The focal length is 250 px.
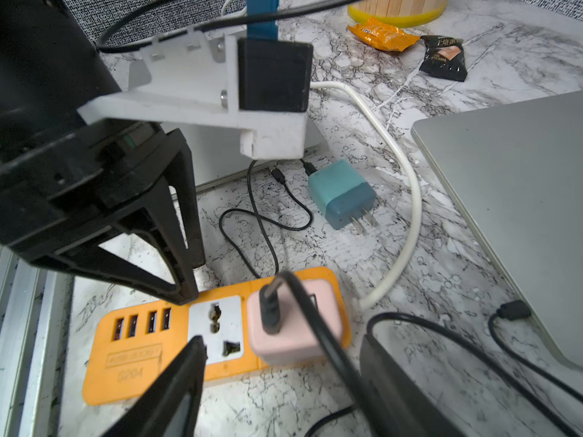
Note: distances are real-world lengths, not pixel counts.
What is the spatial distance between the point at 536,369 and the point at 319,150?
0.755ft

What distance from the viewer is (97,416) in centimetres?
15.8

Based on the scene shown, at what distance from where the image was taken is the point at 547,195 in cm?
20.7

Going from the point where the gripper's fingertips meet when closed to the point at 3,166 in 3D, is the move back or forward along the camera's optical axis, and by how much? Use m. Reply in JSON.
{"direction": "back", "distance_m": 0.020}

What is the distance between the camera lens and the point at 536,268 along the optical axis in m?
0.18

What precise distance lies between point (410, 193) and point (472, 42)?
0.989ft

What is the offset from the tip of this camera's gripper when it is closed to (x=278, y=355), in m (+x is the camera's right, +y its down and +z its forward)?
(-0.003, 0.008, 0.012)

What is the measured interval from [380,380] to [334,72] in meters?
0.37

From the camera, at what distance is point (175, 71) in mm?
103

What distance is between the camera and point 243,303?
0.16m

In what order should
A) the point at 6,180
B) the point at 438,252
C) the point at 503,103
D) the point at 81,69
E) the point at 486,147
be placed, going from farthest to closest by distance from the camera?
the point at 503,103 > the point at 486,147 > the point at 438,252 > the point at 81,69 > the point at 6,180

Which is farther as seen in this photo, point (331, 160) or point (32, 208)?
point (331, 160)

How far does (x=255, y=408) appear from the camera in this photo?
15.5 centimetres

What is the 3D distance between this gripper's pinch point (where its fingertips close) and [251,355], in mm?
58

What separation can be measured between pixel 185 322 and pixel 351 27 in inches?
17.73

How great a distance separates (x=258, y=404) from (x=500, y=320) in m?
0.17

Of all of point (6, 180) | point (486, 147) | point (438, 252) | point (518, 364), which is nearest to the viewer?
point (6, 180)

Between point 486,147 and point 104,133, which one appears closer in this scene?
point 104,133

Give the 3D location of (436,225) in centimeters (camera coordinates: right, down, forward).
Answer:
(12.3, 0.5, 21.4)

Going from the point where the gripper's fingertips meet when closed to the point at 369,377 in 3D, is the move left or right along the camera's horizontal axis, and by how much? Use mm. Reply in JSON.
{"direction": "right", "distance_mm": 29}

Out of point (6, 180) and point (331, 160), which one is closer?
point (6, 180)

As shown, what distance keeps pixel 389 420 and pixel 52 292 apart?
0.890 feet

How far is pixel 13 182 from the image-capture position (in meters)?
0.08

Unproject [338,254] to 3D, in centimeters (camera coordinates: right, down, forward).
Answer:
(3.9, 2.7, 20.8)

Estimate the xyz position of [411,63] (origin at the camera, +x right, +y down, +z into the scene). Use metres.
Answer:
(0.170, -0.206, 0.348)

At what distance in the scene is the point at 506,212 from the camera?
20.1cm

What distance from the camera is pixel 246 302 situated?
0.520ft
